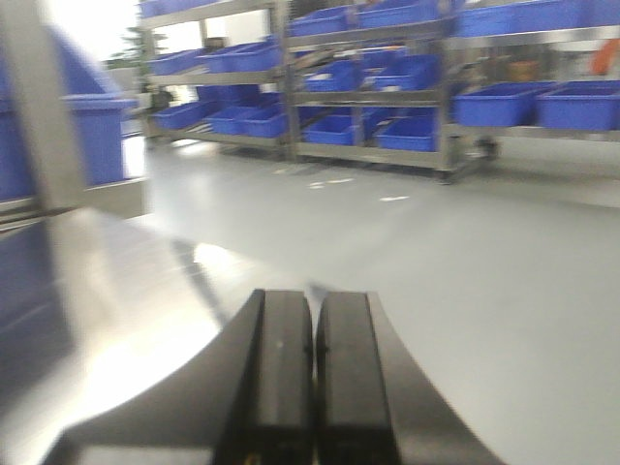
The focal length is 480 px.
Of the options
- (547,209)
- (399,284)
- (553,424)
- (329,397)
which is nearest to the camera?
(329,397)

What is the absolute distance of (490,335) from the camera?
155.5 centimetres

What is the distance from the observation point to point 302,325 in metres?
0.103

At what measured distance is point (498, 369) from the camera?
141.2cm

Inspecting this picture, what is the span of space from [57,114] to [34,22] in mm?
134

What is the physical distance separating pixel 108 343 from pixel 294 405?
35.4 cm

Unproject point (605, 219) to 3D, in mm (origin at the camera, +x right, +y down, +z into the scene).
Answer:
(1406, 38, 2199)

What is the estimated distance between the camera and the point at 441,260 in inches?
80.75

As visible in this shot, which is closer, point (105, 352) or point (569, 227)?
point (105, 352)

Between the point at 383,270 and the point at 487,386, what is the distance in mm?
739

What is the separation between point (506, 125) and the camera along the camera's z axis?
2.586 meters

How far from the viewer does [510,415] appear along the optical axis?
125.4cm

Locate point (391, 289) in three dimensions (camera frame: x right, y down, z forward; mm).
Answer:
(370, 309, 1892)

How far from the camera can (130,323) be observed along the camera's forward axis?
414mm

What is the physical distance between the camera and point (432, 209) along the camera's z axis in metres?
2.573

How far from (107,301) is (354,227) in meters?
2.089

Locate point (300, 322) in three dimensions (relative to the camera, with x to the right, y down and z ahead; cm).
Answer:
(0.1, 2.4, 10.4)

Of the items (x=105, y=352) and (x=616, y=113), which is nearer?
(x=105, y=352)

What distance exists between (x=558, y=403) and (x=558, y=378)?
100 millimetres

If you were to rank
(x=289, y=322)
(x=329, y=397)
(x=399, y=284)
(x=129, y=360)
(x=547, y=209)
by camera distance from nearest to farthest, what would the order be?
(x=329, y=397) → (x=289, y=322) → (x=129, y=360) → (x=399, y=284) → (x=547, y=209)

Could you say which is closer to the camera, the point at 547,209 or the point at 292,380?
the point at 292,380

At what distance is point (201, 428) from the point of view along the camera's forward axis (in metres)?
0.067

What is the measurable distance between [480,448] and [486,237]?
228.0 cm
